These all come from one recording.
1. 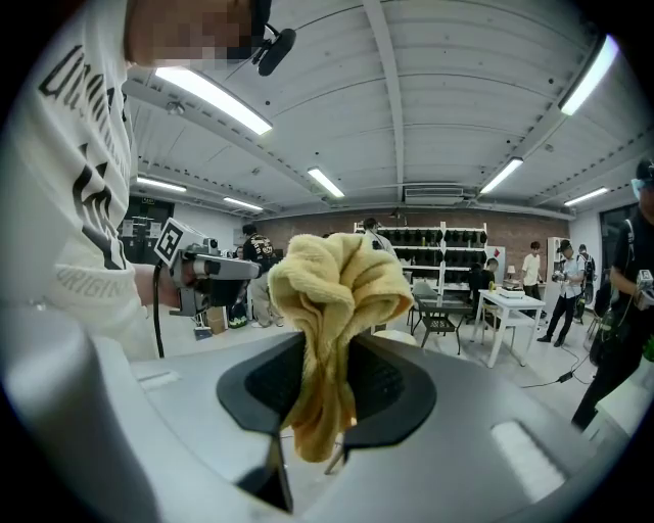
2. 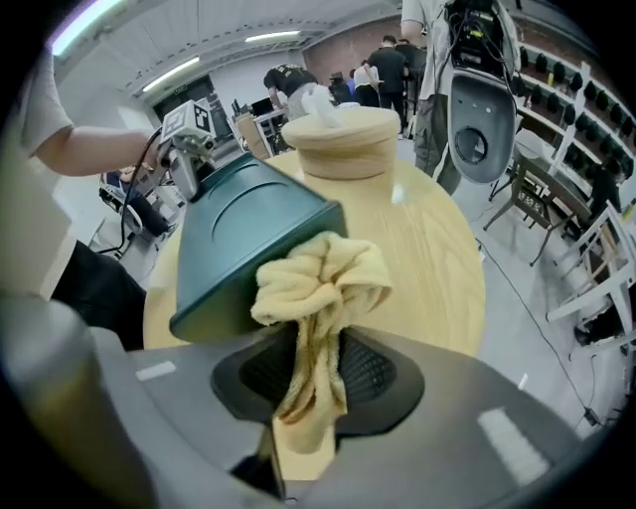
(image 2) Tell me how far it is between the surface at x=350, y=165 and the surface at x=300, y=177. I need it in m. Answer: 0.11
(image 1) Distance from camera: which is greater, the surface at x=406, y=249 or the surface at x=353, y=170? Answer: surface at x=406, y=249
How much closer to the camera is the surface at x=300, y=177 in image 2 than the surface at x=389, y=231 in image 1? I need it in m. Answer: 3.12
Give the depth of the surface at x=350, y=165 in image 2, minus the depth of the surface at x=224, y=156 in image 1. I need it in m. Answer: -2.00
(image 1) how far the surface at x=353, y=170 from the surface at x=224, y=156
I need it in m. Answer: 2.50
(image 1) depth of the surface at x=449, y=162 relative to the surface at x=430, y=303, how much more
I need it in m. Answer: 0.37
